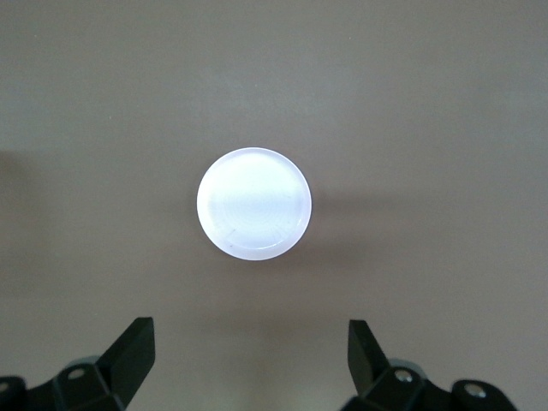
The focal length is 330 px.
**Question:** Can you see if the white plate located at 253,203 is left of the fingertips? Answer yes or no.
**Answer:** yes

